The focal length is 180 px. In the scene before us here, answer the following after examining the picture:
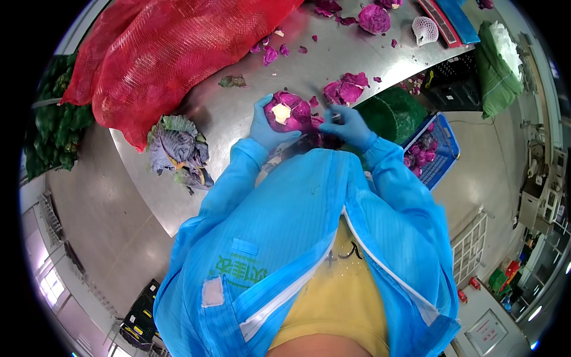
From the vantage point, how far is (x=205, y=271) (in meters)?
0.159

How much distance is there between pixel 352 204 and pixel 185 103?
66.4 centimetres

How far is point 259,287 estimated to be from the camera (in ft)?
0.462

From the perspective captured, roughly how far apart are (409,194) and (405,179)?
0.116ft

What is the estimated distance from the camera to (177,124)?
15.43 inches

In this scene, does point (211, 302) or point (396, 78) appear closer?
point (211, 302)

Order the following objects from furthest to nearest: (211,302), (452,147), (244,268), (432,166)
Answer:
(432,166) → (452,147) → (244,268) → (211,302)

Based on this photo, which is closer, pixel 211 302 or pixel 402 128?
pixel 211 302

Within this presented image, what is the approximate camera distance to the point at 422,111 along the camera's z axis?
1.104 m

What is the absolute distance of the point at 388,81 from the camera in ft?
1.654

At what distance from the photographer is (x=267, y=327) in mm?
126

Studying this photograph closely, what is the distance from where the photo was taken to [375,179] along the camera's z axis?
40.9 cm

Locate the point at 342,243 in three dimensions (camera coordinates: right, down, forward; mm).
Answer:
(48, 61, 197)

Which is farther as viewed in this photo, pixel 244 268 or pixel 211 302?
pixel 244 268

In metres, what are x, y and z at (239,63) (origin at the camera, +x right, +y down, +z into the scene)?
(-0.197, -0.405, 0.468)

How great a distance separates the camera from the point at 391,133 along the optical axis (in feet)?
2.347

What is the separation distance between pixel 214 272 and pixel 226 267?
0.047 feet

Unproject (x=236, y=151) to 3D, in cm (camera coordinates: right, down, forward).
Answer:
(-15.9, -9.4, 43.5)

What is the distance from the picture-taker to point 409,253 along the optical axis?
0.180m

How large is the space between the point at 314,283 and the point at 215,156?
54.5cm

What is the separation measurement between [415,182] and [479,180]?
244.7 centimetres

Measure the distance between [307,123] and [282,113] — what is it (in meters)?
0.070

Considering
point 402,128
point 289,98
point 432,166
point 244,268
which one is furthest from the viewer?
point 432,166
